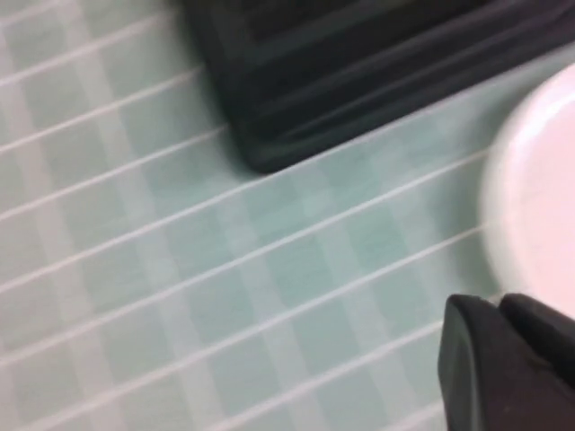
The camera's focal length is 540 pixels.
How far back from the lens is pixel (95, 259)? (Unit: cm)
=> The depth at pixel (95, 259) is 32.7 cm.
Could you estimate how far pixel (320, 272) is from the camera? (Unit: cm)
=> The depth at pixel (320, 272) is 32.5 cm.
Is pixel (314, 397) at less than 10 cm from the camera? Write 1 for yes and 0 for no.
=> 0
How far does pixel (517, 94) lie from the point of view of this shot? (Unit: cm)
=> Pixel (517, 94) lies at roughly 35.9 cm from the camera.
